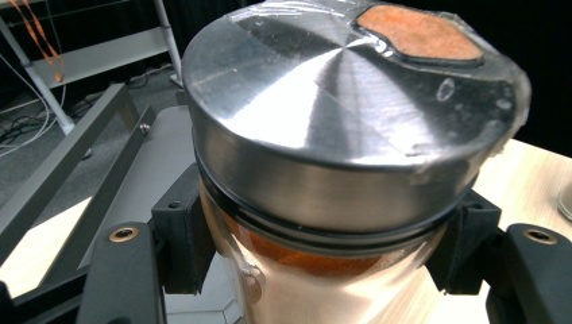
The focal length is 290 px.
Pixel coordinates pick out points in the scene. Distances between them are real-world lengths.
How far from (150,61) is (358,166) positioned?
2.376 meters

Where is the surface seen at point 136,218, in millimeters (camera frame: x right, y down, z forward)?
(-109, 41, 213)

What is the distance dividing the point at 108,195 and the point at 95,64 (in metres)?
1.818

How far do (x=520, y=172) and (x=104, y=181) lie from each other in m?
0.485

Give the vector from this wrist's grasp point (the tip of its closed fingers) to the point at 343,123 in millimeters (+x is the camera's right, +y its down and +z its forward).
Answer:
(-1, -14, -67)

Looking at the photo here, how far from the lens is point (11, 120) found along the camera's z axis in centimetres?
174.5

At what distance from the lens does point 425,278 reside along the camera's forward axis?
29.6 centimetres

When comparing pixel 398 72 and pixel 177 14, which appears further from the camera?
pixel 177 14

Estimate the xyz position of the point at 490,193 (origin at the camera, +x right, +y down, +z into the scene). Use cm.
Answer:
(26.0, 4.0, 37.0)

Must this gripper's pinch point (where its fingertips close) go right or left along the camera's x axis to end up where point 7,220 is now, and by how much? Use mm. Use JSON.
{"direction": "left", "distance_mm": 153}

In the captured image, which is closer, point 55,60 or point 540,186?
point 540,186

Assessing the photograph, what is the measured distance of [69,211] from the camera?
41.2 cm

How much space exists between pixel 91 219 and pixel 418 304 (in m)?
0.287

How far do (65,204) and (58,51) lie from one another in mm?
910

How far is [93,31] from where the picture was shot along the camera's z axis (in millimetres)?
1667

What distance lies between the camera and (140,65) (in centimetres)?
204.8

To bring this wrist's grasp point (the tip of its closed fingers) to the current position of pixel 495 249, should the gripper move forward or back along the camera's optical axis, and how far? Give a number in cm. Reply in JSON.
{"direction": "back", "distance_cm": 4.4}

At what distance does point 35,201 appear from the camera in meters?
0.162

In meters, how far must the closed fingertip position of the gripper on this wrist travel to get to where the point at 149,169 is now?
0.189

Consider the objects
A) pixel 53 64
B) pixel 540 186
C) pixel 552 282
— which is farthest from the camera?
pixel 53 64

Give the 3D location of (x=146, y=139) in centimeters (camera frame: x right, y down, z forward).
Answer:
(-13.6, -2.2, 28.5)

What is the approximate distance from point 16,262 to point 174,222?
412mm

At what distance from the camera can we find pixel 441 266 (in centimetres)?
7.7

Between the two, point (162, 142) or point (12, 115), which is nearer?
point (162, 142)

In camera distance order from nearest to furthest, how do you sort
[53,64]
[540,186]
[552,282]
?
[552,282]
[540,186]
[53,64]

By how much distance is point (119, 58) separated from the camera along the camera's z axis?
5.640 feet

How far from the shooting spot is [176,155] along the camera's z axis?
0.265 metres
